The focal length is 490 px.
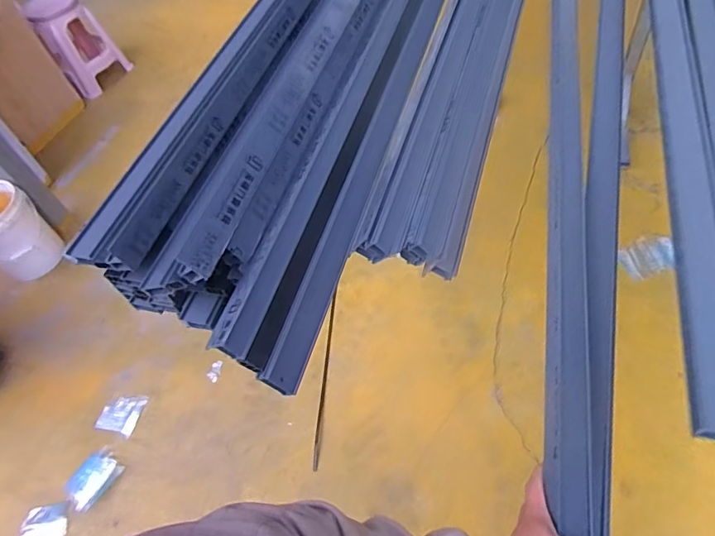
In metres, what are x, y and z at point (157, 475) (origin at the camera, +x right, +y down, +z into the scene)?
(-0.625, 0.649, 1.548)

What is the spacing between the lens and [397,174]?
0.733m

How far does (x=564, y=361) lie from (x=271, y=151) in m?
0.462

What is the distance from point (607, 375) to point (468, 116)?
16.98 inches

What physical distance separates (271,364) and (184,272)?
0.475ft

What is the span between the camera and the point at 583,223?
0.730m

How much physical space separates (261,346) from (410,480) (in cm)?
109.6

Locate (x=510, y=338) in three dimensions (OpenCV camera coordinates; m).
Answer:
(0.532, 0.246, 1.723)

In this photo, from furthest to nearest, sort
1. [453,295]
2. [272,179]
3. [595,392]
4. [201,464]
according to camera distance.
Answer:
[453,295] → [201,464] → [272,179] → [595,392]

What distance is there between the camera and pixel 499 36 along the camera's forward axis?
90.3cm

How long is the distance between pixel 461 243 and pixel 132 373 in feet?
5.284

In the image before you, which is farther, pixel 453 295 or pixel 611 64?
pixel 453 295

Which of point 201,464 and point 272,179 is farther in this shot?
point 201,464

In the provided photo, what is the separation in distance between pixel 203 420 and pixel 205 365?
0.223 metres

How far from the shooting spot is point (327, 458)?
5.161 feet

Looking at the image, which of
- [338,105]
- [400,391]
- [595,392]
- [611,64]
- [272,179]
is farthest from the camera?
[400,391]

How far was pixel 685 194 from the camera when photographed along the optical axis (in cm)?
59.3

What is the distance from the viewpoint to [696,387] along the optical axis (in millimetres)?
459

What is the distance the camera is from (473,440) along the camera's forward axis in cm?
152.6

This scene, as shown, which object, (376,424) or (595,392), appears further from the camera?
(376,424)

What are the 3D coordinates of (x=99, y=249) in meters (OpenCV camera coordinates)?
(-0.331, -0.024, 0.635)

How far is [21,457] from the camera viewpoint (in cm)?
162.7

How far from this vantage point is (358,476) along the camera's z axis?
1.521 meters
